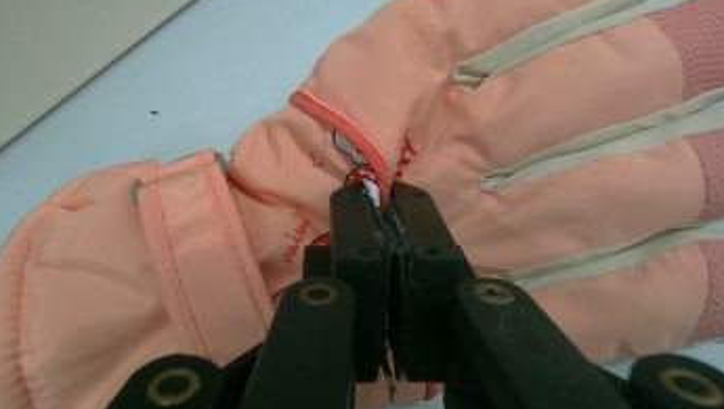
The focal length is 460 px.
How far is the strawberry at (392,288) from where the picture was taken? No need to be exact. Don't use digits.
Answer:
not in this picture
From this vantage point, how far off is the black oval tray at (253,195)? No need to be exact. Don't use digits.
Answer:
not in the image
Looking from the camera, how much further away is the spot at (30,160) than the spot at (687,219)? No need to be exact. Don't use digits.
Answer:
three inches
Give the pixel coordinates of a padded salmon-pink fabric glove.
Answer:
(479,168)
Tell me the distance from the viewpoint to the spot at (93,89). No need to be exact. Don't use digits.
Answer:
seven inches
